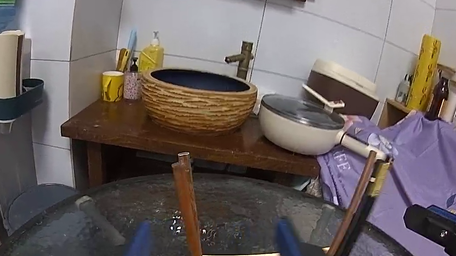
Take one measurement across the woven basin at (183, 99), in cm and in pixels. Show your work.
Real span ≈ 34.2 cm
Opposite edges: (142, 95), (252, 109)
Span in the image = √((252 − 142)² + (109 − 95)²) = 111 px
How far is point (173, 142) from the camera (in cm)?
75.7
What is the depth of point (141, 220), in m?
0.451
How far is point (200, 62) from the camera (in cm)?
111.2
